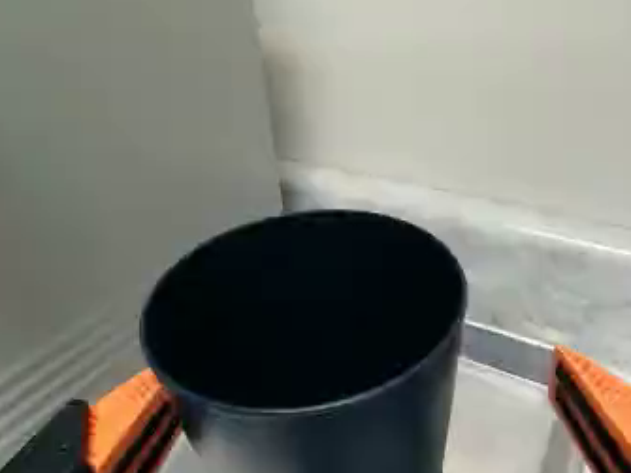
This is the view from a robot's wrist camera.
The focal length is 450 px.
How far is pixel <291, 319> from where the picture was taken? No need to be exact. 0.17 m.
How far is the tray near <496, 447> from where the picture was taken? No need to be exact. 0.25 m.
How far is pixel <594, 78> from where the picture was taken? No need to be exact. 0.25 m.
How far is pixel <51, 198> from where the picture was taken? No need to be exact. 0.21 m.
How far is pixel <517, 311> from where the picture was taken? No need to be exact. 0.31 m.
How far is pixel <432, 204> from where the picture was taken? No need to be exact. 0.33 m.
